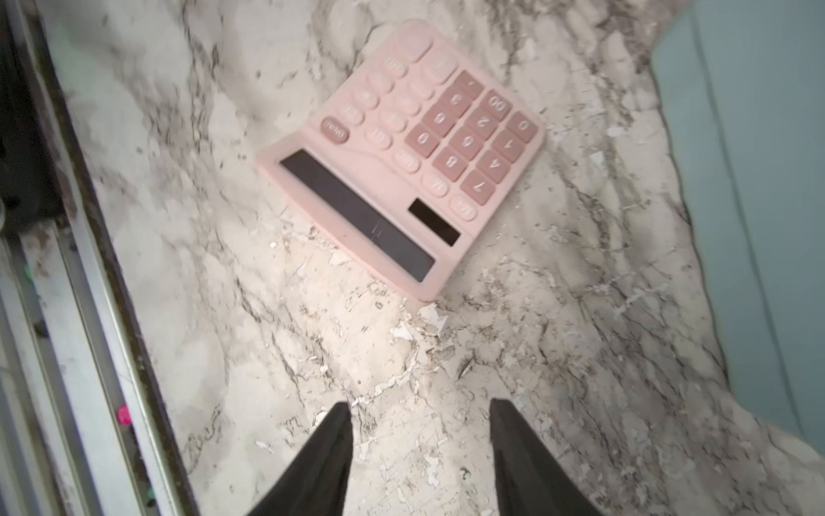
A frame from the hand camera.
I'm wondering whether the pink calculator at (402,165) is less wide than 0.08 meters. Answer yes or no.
No.
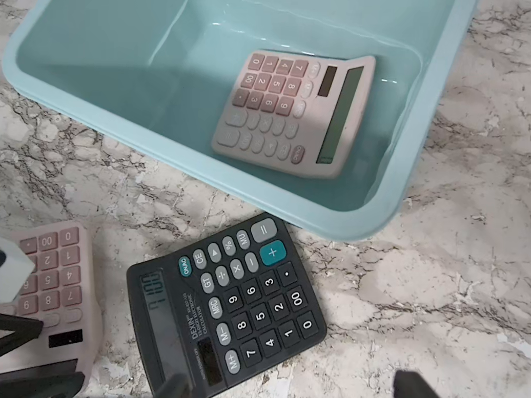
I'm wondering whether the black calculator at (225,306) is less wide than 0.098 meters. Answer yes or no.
No.
